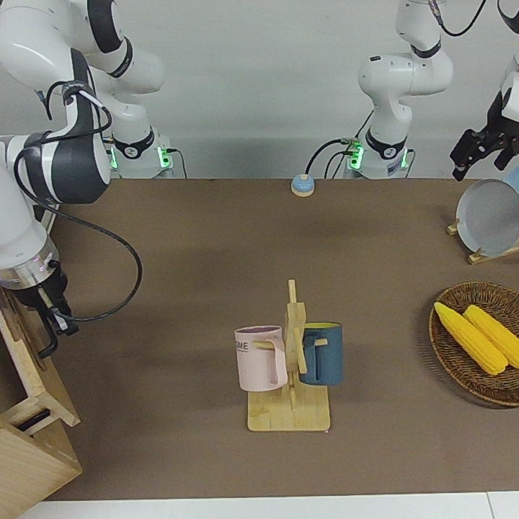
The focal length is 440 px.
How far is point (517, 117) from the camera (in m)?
0.610
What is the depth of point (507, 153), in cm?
78.1
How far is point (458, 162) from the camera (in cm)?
73.5
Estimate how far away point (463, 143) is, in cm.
71.9
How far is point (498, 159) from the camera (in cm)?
80.2
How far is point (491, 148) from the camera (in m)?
0.721
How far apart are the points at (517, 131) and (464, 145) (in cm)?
7.7
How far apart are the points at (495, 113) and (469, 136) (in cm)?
4.8
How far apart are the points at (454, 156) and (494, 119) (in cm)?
8.2
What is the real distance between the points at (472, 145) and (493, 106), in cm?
6.4
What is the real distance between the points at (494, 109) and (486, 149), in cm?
7.1
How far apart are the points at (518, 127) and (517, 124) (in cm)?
0.6
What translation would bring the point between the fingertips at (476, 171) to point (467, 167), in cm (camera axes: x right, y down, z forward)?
-3.8, 0.2, -4.7
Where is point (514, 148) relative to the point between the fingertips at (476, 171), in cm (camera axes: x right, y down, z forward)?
3.7, -2.8, -5.5
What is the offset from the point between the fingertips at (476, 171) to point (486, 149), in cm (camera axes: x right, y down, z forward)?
-1.7, -2.4, -6.8
